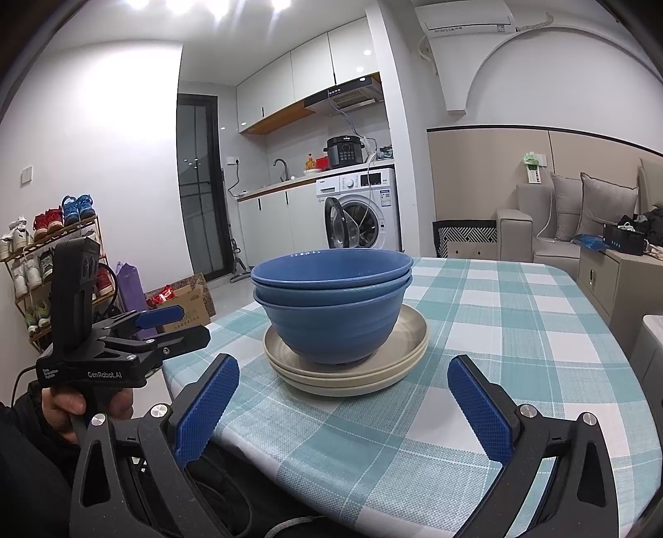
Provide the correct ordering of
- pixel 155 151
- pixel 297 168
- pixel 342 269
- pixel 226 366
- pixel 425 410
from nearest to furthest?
pixel 226 366 → pixel 425 410 → pixel 342 269 → pixel 155 151 → pixel 297 168

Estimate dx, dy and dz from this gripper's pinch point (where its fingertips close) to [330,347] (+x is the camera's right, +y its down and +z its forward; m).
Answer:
(-0.014, 0.017, 0.094)

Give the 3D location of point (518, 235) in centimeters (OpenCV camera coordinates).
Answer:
(85.5, -25.2, 102.1)

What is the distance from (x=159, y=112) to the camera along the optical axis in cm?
113.7

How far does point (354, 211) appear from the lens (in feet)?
5.691

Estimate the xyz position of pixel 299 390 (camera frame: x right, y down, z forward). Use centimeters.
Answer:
(-4.8, 11.2, 25.7)

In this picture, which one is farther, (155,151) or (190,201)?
(190,201)

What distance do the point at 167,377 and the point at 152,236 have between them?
1.558 meters

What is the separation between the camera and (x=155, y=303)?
112.8 centimetres

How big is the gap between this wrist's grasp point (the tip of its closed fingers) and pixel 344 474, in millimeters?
106

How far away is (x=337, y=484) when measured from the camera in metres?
0.143

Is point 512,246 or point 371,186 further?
point 371,186

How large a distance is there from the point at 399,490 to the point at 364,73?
2.263 m

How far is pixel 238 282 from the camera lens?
247.8cm

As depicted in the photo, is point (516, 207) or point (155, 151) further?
point (516, 207)

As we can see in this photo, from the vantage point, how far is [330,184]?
5.730 feet

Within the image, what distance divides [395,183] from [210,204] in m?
1.912

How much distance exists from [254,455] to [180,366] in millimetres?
217

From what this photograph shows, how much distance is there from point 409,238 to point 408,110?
902 millimetres

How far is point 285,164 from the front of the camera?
2.626m

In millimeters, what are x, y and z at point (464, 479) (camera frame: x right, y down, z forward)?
(87, 139, 128)

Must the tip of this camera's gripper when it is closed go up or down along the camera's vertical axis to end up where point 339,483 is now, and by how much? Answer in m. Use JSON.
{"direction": "down", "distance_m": 0.106}

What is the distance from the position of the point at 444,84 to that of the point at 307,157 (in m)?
1.587

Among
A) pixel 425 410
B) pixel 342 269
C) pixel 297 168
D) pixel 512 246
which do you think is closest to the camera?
pixel 425 410

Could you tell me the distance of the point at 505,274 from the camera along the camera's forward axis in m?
0.523

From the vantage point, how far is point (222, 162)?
7.528 ft

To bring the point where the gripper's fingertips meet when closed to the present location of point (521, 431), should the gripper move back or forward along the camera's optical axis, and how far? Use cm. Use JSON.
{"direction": "back", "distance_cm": 7.4}
